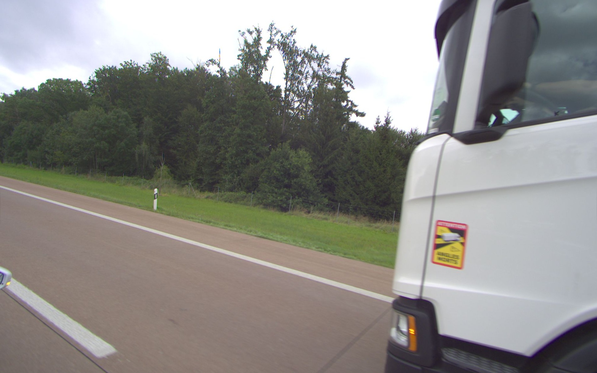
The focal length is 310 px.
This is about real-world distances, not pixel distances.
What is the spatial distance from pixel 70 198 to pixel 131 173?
1984 inches

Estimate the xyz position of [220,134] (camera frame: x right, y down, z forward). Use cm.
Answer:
(-1329, -968, 5114)

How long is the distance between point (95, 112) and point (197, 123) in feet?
60.2

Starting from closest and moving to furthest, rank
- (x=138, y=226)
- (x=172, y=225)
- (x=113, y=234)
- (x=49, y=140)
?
(x=113, y=234), (x=138, y=226), (x=172, y=225), (x=49, y=140)

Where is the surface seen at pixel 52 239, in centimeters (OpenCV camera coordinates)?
(-501, 86, 620)

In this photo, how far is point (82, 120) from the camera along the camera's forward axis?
58.3m

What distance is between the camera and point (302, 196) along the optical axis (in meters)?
37.2

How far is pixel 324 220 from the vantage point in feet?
91.1

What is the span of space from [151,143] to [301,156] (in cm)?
3792

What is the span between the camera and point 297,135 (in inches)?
1974

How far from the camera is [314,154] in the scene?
44165 millimetres

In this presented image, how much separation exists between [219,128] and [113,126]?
2160 cm

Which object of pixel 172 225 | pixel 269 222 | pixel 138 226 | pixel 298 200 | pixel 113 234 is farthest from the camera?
pixel 298 200

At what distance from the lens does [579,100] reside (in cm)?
161

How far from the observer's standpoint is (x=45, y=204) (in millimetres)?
11220

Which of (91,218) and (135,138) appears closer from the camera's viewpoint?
(91,218)

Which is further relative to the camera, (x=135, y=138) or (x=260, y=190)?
(x=135, y=138)

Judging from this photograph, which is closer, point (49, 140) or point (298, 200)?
point (298, 200)

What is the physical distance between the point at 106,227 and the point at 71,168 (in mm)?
66040

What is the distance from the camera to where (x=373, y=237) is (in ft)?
65.4

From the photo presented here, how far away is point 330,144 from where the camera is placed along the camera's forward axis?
43.3m

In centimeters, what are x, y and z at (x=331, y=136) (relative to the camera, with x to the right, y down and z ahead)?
(466, -823, 4472)

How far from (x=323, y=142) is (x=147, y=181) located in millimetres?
31398
